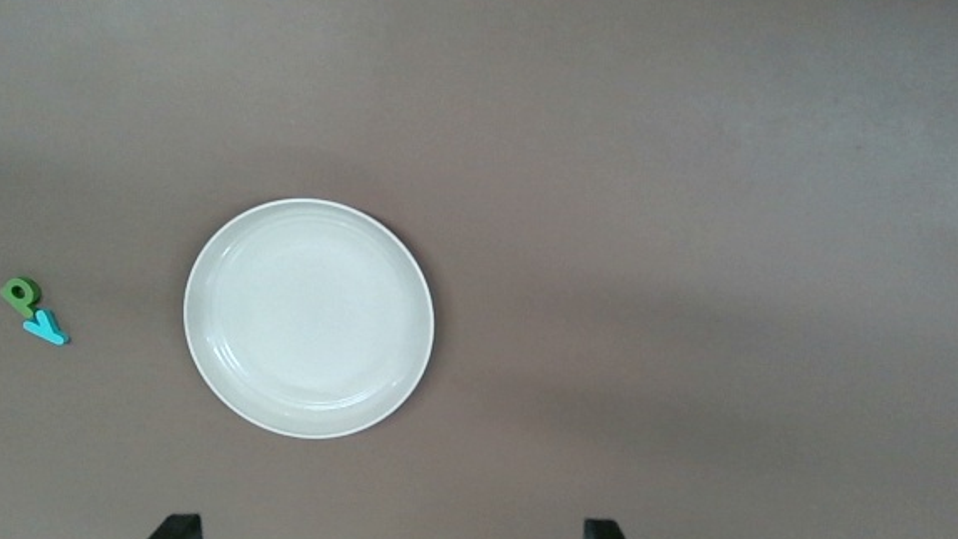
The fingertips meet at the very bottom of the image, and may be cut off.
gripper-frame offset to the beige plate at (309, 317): left: 4 inches, then up: 0 inches, then forward: 15 inches
